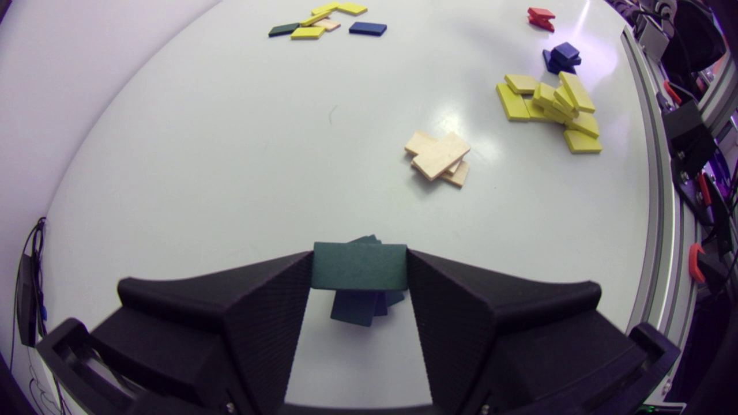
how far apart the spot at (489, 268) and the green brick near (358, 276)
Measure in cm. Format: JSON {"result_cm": 8.4}
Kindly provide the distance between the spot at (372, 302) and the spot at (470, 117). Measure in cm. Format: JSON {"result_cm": 16.2}
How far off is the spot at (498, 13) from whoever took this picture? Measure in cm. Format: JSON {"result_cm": 27.5}
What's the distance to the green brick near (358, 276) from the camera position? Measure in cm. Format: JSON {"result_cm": 13.4}
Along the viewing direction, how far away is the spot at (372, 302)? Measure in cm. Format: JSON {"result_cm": 12.4}
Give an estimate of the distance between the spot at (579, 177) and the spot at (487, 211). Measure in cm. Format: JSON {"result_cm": 9.8}
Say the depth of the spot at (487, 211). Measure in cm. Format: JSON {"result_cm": 16.2}
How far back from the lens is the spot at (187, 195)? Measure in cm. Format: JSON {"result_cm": 20.8}
